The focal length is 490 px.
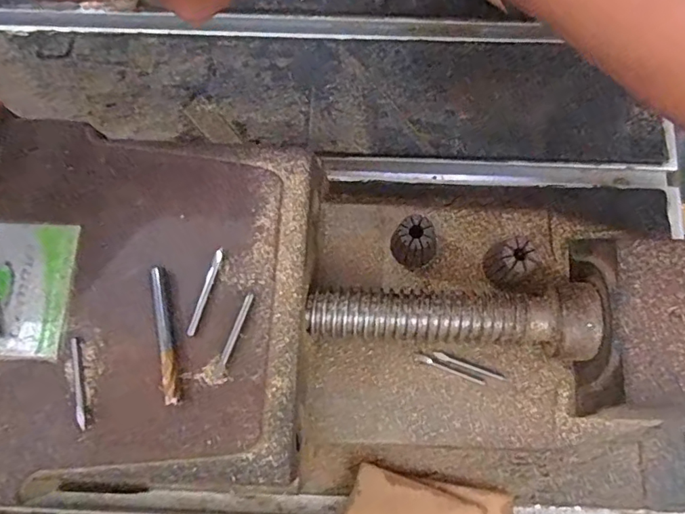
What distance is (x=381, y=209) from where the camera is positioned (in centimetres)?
23.2

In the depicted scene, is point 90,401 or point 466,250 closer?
point 90,401

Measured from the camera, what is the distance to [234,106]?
0.32 m

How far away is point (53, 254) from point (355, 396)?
0.432 ft

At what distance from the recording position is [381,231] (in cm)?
22.9

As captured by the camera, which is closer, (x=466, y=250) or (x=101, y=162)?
(x=101, y=162)

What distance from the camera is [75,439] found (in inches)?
7.06

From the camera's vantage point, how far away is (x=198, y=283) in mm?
189

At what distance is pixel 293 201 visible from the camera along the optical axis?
19.4cm

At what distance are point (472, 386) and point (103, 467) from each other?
0.14 meters

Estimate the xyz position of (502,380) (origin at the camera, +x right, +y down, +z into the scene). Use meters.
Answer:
(0.070, 0.054, 0.209)

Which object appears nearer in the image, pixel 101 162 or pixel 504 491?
pixel 101 162

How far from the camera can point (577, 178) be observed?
12.18 inches

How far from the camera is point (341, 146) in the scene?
0.31m

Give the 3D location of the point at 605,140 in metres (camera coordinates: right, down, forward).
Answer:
(0.164, -0.073, 0.296)

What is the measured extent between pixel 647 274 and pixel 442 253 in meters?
0.08

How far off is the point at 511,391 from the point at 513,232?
0.07 m

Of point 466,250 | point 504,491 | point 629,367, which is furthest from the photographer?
point 504,491

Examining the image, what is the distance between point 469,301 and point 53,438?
0.524 feet

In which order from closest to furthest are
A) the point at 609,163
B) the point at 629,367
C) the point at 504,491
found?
the point at 629,367 < the point at 504,491 < the point at 609,163

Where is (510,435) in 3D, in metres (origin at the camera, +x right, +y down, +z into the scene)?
(0.072, 0.076, 0.205)

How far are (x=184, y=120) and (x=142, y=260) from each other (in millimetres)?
157

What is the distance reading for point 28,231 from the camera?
7.78 inches
